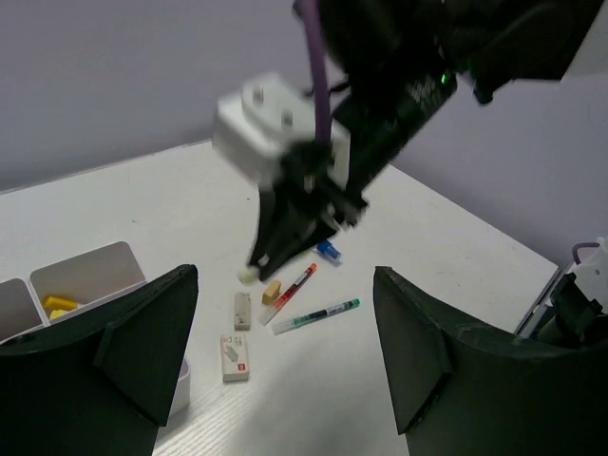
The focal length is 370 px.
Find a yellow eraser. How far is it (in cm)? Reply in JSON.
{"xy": [271, 294], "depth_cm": 52.6}
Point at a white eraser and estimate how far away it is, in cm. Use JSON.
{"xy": [235, 361], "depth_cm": 44.6}
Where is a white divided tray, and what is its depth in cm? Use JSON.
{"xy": [93, 277], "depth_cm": 40.0}
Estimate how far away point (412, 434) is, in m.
0.097
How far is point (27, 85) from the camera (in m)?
0.578
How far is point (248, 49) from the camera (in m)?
0.823
